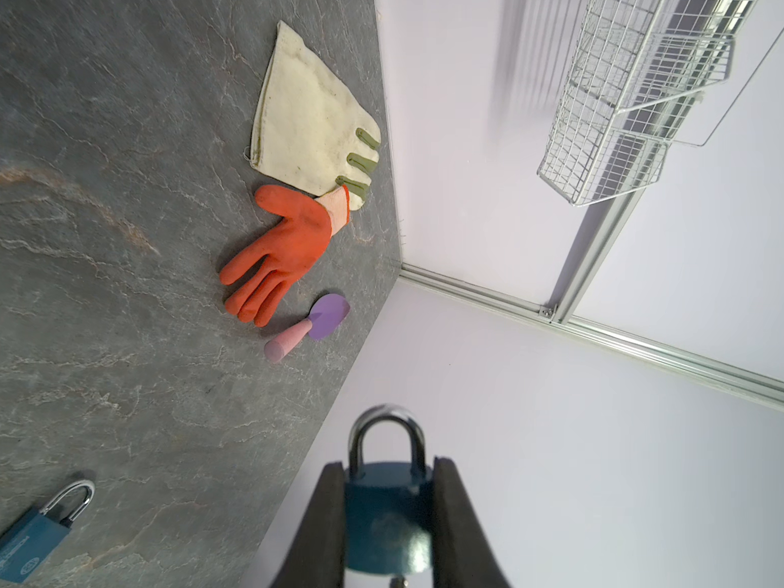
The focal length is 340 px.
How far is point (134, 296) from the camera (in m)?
0.27
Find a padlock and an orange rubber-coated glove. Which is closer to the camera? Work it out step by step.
Padlock: at (11, 559), depth ≈ 22.9 cm
Orange rubber-coated glove: at (291, 247), depth ≈ 39.7 cm
Compare the depths: 22.9 < 39.7
Closer to the camera: padlock
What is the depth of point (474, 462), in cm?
66.7
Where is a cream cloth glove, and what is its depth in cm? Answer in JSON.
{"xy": [315, 144], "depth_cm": 40.8}
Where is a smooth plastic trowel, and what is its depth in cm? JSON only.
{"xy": [328, 312], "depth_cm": 55.3}
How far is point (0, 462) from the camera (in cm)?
22.0
